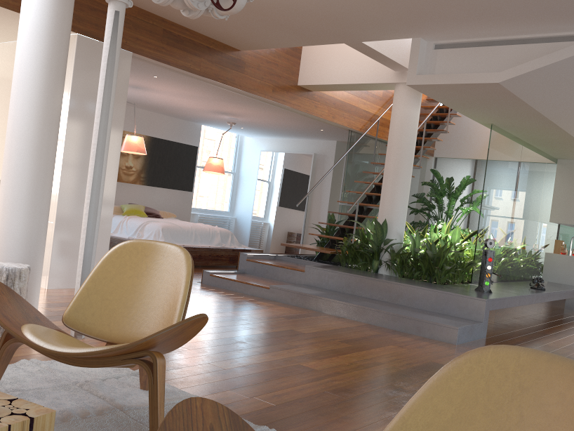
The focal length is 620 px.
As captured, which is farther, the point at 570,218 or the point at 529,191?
the point at 570,218

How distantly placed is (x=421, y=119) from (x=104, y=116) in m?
7.83

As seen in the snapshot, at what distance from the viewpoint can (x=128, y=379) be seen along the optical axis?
10.3 ft

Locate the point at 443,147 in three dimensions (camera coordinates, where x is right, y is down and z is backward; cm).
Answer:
(285, -125, -1135)

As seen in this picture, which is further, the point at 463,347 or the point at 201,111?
the point at 201,111

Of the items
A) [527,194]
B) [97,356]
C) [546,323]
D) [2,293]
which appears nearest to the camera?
[97,356]

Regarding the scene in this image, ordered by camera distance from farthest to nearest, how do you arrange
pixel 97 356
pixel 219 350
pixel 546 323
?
pixel 546 323, pixel 219 350, pixel 97 356

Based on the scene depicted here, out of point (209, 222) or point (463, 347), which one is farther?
point (209, 222)

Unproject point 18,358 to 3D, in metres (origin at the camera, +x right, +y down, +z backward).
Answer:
(-1.43, 0.76, -3.33)

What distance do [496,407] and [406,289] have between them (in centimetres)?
505

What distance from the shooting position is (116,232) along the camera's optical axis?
29.8ft

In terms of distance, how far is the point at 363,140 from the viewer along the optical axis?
9.68 metres

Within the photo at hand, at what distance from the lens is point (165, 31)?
6270 mm

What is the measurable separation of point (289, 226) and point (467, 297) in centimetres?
627

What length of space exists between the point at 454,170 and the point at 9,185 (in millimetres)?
8659

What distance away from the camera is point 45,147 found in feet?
13.8

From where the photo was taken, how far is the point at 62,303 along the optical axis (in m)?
4.97

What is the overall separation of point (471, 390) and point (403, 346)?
3.72m

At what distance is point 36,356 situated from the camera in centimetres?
341

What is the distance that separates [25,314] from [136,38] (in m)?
4.05

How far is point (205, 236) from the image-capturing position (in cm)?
927

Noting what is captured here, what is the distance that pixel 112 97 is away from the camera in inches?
154

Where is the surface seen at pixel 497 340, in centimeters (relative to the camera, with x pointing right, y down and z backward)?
(196, 117, -575)
